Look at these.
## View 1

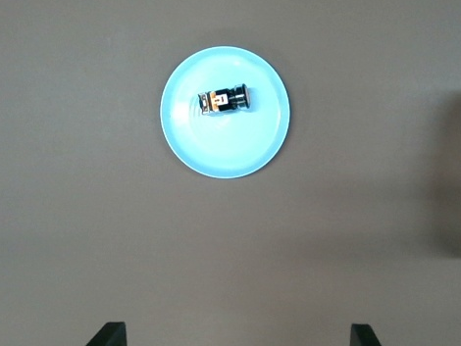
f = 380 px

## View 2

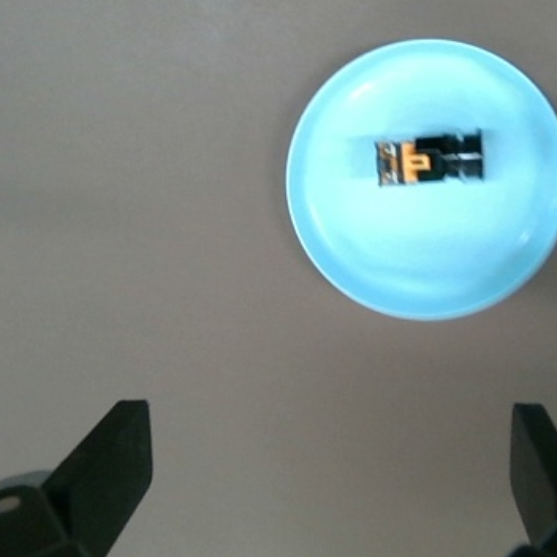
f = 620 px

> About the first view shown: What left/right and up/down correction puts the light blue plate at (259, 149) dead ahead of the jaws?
right by 0.2 in, then up by 4.1 in
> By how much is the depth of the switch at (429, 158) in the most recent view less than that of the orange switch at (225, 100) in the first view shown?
5.6 in
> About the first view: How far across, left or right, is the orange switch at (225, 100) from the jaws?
left by 1.6 in
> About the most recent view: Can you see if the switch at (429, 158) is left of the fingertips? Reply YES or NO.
NO
